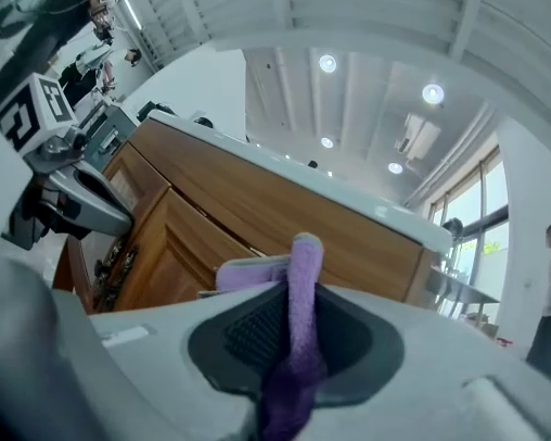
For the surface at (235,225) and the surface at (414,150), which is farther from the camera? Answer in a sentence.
Of the pair the surface at (235,225) and the surface at (414,150), the one farther out is the surface at (414,150).
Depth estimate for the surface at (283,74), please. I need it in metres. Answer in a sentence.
The range from the camera to the surface at (283,74) is 5.04 m.
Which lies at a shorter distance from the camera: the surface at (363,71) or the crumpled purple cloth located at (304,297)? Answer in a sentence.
Weighing the surface at (363,71) against the crumpled purple cloth located at (304,297) for camera distance, the nearer is the crumpled purple cloth located at (304,297).
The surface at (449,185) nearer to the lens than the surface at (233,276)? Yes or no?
No.
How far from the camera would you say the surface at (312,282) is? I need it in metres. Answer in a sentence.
From the lens, the surface at (312,282) is about 0.10 m away.
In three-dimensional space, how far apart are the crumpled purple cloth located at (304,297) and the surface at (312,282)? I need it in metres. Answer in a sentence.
A straight line from the crumpled purple cloth located at (304,297) to the surface at (312,282) would be 0.01 m long.
